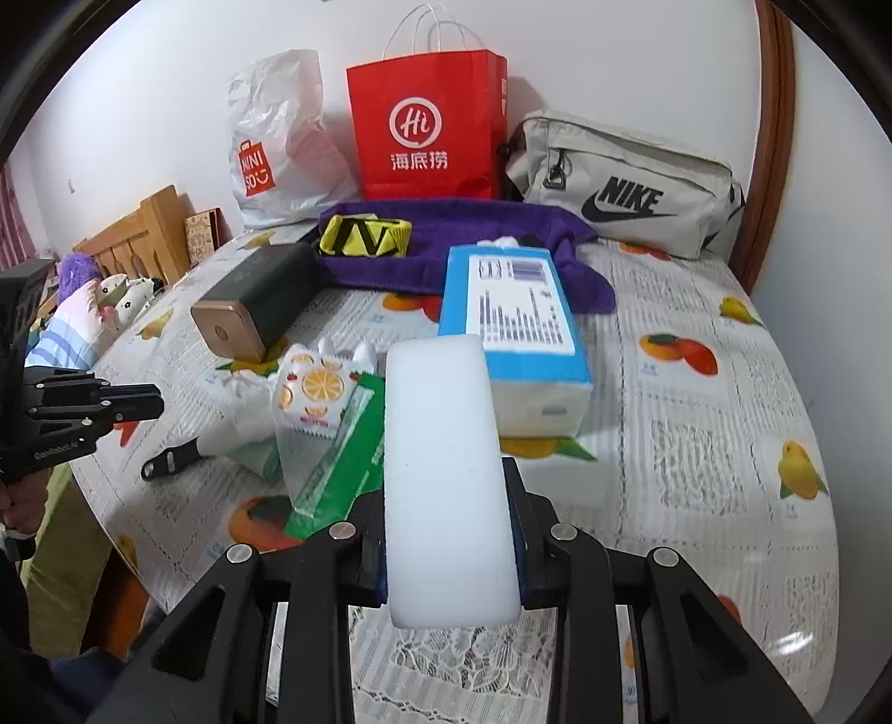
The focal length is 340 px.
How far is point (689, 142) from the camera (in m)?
0.387
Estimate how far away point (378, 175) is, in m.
0.492
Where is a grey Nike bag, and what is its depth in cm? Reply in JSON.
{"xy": [645, 189], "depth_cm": 36.7}
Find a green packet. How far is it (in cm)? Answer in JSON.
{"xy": [348, 471], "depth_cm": 18.6}
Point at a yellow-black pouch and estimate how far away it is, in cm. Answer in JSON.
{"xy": [348, 235], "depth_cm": 37.8}
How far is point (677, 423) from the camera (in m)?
0.215
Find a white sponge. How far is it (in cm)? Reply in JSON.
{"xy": [447, 519], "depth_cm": 7.9}
